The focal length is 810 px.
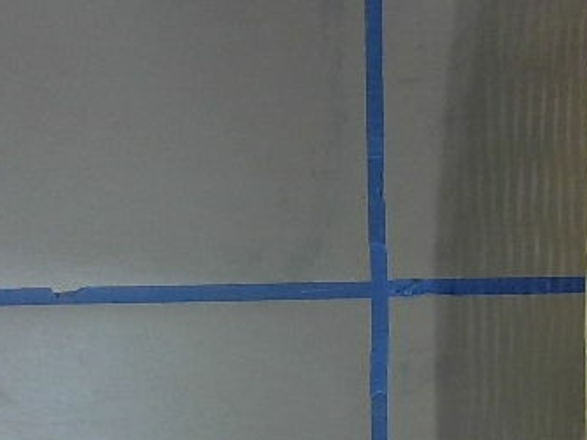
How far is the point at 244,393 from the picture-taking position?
0.47 metres

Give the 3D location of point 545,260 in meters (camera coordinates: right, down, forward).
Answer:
(0.147, 0.023, 0.469)

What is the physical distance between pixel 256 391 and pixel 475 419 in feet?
0.43

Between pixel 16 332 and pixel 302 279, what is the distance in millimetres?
169

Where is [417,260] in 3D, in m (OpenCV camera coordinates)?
(0.072, 0.023, 0.471)

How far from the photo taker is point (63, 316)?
476 millimetres

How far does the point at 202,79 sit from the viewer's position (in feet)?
1.55

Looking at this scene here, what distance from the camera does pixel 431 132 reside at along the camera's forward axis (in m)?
0.47

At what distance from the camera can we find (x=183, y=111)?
0.47 m

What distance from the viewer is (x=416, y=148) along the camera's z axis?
47.1 cm

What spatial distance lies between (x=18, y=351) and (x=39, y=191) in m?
0.09

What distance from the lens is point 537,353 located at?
46.9 centimetres

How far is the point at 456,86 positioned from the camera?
0.47 m

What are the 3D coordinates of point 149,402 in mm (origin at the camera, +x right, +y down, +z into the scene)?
(-85, 107, 475)

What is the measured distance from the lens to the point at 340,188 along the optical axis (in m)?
0.47

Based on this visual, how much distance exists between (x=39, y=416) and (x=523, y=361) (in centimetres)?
28.7

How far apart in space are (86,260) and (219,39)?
0.483 feet

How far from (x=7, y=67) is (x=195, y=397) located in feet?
0.71
